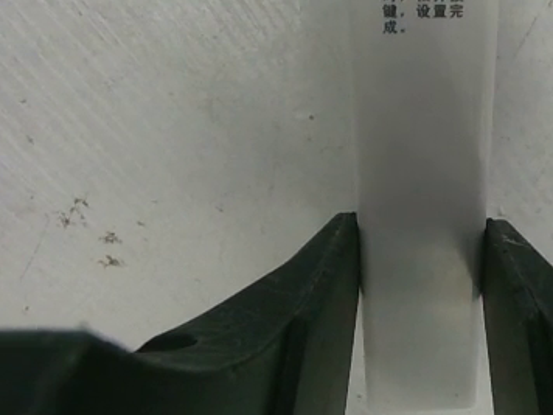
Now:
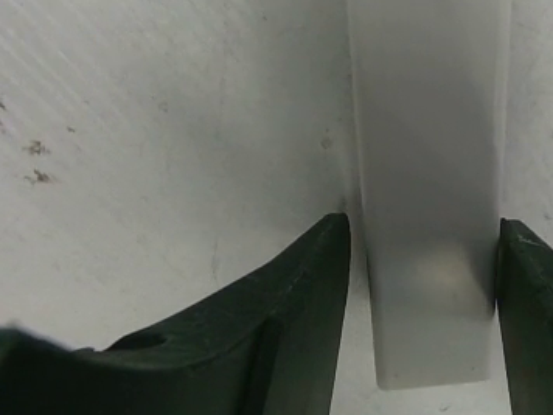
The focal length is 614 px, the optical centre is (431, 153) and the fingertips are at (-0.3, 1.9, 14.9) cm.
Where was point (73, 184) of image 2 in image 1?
[139, 267]
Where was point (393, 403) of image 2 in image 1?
out of view
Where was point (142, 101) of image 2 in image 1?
[202, 203]
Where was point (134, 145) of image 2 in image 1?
[192, 237]
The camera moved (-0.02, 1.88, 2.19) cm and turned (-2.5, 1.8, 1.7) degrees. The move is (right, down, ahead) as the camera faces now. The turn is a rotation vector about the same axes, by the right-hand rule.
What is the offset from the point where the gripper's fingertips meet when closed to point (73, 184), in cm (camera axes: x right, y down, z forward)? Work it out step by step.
Match in image 1: (139, 267)
Lens distortion: small
Corrected for the turn = (139, 267) rotated by (2.5, -1.8, -1.7) degrees = (120, 250)
Parallax in y = 250 − 184 = 66 px
Pixels from centre = 250 − 153 = 97 px
Depth = (focal length × move down − pixels from centre × move ahead) / parallax = (614 × 1.88 − 97 × 2.19) / 66 = (1154.32 − 212.43) / 66 = 941.89 / 66 = 14.3 cm
Right of the camera = (x − centre x) × depth / focal length = (73 − 431) × 14.3 / 614 = -8.3 cm
Down from the camera = (y − centre y) × depth / focal length = (184 − 153) × 14.3 / 614 = 0.7 cm
From the fingertips = (right, down, depth) − fingertips = (-8.3, 0.7, 14.3) − (-0.3, 1.9, 14.9) = (-8.0, -1.2, -0.6) cm
Between the fingers? no
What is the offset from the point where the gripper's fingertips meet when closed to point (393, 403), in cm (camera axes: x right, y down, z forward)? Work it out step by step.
Match in image 1: out of view, so can't triangulate
Depth by eye ≈ 18.7 cm
Right of the camera = (x − centre x) × depth / focal length = (393 − 431) × 18.7 / 614 = -1.2 cm
Down from the camera = (y − centre y) × depth / focal length = (403 − 153) × 18.7 / 614 = 7.6 cm
From the fingertips = (right, down, depth) − fingertips = (-1.2, 7.6, 18.7) − (-0.3, 1.9, 14.9) = (-0.9, 5.7, 3.8) cm
Between the fingers? no
